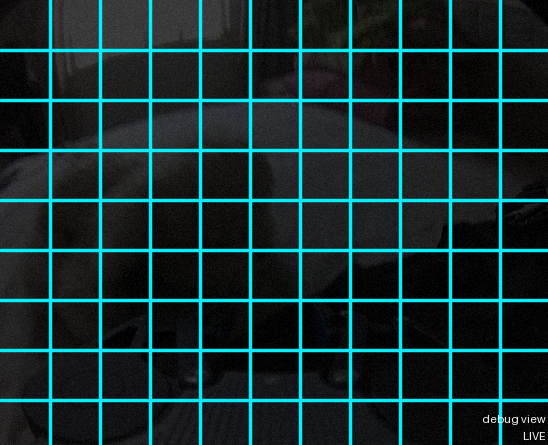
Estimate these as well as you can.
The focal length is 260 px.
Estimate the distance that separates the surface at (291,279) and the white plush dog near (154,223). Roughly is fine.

13 cm.

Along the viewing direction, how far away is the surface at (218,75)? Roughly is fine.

173 cm.

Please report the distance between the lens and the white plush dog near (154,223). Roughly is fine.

14 cm.

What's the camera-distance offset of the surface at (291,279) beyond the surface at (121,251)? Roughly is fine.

8 cm.

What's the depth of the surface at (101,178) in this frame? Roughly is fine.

19 cm.

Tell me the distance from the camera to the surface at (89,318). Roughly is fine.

14 cm.

